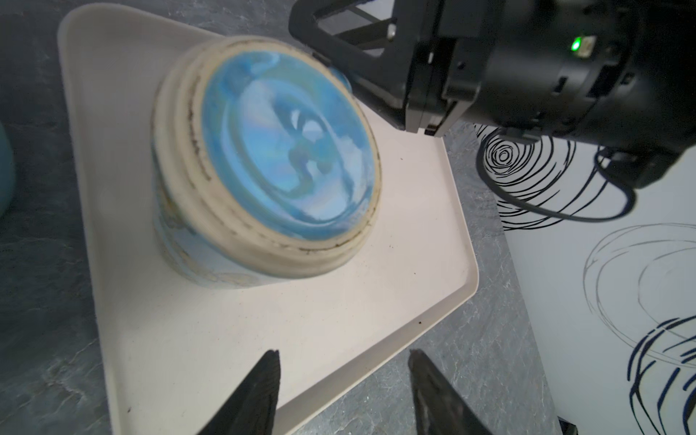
Operator: Along the viewing direction, how far away is the mug at 286,161? No need to be exact. Say it as you would aloud.
Robot: Eight centimetres
Operator: Estimate the camera's range to the beige tray at 264,339. No need to be exact. Say it as you would aloud.
Robot: Seventeen centimetres
Operator: I'd like to know which is nearer the camera: the surface at 452,194 or the surface at 152,317.
Robot: The surface at 152,317
Operator: So how much further back is the surface at 414,163 than the surface at 136,144, then? No need to be exact. Say it as you would aloud.
Robot: Eighteen centimetres
Operator: Identify the one closer to the camera: the surface at 446,197 or the surface at 595,209.
Robot: The surface at 446,197
Operator: The surface at 504,352 — depth? No need to be exact. Say it as you would aloud.
Robot: Thirty-seven centimetres
